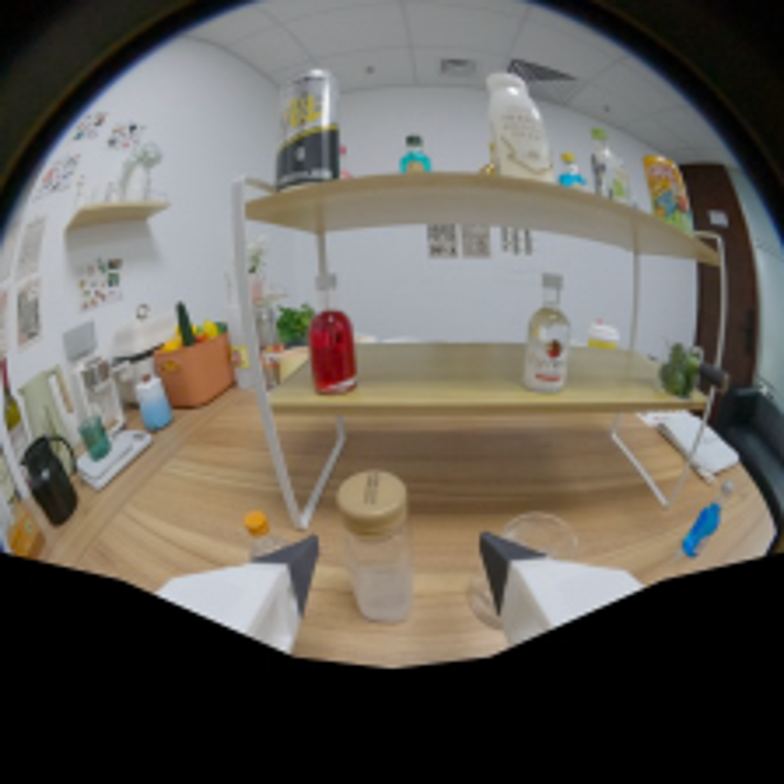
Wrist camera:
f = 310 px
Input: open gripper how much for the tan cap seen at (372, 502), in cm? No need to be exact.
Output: Something like 4 centimeters.
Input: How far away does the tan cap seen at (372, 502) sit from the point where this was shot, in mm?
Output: About 157 millimeters.
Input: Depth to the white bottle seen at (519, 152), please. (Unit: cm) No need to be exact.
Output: Maybe 17 centimeters.
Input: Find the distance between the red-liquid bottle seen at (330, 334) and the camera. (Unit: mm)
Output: 237 millimeters.
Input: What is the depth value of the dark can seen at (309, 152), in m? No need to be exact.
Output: 0.17 meters or so.
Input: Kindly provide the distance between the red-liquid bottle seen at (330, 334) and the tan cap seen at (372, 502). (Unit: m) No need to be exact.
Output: Estimated: 0.14 meters.
